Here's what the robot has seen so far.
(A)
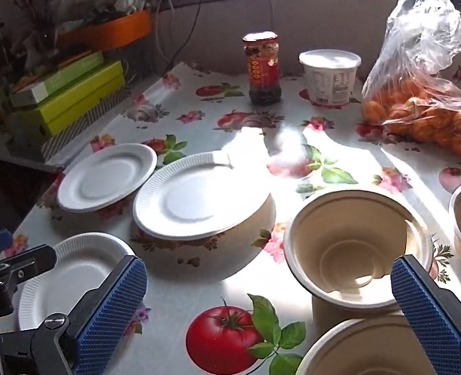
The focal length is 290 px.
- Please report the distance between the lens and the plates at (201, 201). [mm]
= 370
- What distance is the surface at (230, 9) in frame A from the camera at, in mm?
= 671
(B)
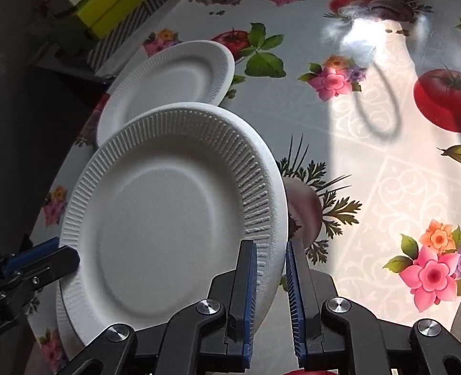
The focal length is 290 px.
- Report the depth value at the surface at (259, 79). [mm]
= 268
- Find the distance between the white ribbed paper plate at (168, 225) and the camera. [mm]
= 170
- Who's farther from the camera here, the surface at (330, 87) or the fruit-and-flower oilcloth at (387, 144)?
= surface at (330, 87)
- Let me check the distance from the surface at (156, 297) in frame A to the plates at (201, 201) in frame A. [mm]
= 137
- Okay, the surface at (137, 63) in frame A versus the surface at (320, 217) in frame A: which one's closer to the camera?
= surface at (320, 217) in frame A
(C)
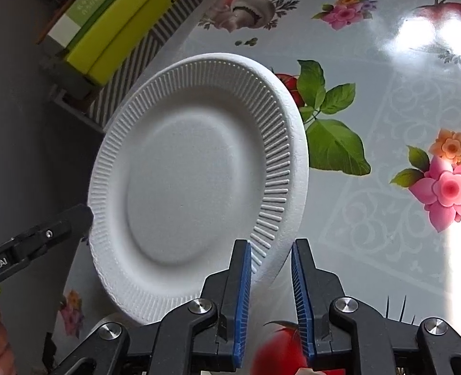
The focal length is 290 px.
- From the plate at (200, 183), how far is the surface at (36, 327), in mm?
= 1227
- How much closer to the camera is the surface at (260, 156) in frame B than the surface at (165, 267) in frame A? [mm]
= 160
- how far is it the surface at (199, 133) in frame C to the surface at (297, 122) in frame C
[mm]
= 71
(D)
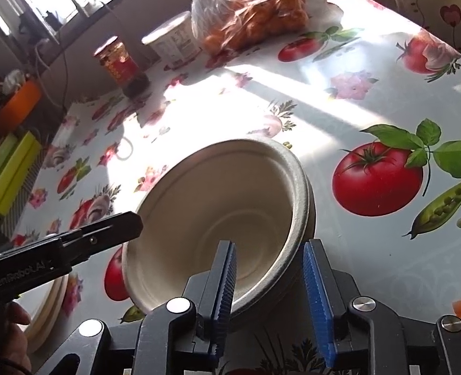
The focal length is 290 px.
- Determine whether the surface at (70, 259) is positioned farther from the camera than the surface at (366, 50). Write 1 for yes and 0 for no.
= 0
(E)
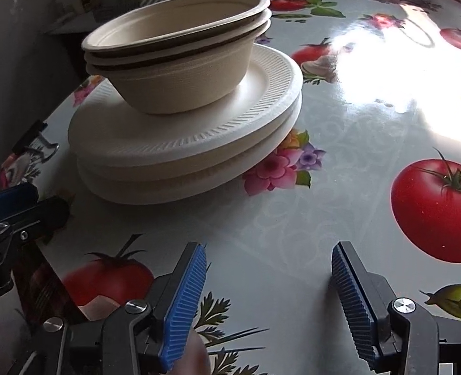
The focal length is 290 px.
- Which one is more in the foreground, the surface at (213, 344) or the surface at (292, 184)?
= surface at (213, 344)
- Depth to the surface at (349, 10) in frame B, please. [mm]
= 266
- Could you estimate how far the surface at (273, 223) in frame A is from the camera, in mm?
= 327
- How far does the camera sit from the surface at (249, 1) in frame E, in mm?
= 187
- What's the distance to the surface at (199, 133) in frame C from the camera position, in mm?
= 182
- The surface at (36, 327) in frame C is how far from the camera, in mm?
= 908
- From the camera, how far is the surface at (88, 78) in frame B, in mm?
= 482
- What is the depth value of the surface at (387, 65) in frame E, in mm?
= 212
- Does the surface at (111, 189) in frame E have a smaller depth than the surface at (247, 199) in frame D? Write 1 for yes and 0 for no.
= 1
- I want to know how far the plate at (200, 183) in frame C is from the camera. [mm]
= 169
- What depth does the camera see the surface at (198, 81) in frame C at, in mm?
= 184
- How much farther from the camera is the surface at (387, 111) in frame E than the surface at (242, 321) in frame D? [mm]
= 49
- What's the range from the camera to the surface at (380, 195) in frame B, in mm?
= 177
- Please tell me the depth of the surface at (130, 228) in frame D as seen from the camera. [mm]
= 183
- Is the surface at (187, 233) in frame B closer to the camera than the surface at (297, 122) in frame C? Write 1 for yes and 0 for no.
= 0
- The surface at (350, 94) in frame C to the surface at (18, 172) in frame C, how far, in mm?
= 1027
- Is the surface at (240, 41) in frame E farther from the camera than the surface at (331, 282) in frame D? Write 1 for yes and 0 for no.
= 1
